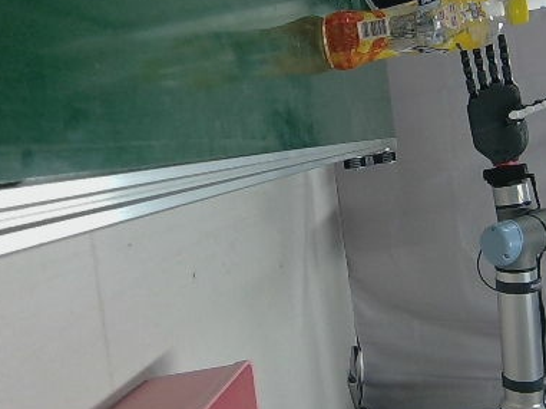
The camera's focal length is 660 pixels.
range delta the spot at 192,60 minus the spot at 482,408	-1.3 m
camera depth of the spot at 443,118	1.6 m
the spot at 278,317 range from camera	1.1 m
